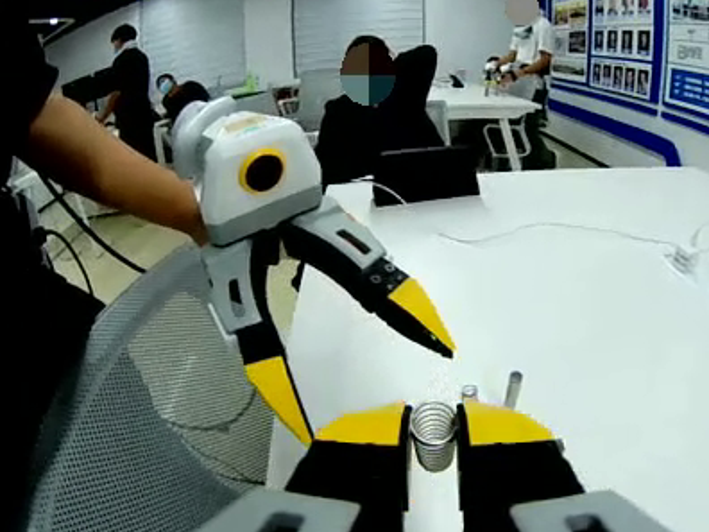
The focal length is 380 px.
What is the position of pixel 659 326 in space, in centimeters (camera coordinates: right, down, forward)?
(36.7, 8.8, 35.0)

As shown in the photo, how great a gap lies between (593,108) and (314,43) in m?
3.41

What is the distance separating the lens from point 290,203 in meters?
0.23

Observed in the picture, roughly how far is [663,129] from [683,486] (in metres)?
3.00

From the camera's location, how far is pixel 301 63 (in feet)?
14.13

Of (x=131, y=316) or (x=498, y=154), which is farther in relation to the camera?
(x=498, y=154)

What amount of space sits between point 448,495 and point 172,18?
5.67 m

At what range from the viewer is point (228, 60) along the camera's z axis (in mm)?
4212

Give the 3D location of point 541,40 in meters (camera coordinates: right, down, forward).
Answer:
(1.253, -1.590, 2.063)

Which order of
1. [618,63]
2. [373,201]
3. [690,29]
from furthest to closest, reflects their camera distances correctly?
[618,63], [690,29], [373,201]

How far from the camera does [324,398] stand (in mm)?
366

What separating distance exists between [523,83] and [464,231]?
237.5 cm

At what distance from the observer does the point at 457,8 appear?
3.81m

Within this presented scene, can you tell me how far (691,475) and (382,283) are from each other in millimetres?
318

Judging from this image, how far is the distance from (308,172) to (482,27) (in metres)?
4.98

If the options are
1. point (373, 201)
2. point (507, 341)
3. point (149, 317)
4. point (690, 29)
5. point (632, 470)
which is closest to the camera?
point (632, 470)

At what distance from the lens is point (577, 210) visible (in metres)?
0.66

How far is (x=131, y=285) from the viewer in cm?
30.5

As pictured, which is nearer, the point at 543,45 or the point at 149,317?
the point at 149,317

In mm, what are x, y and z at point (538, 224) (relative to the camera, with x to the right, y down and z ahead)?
(330, -72, 622)

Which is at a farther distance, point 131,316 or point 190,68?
point 190,68

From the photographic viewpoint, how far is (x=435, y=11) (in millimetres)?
3873

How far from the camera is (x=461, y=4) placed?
378.6cm
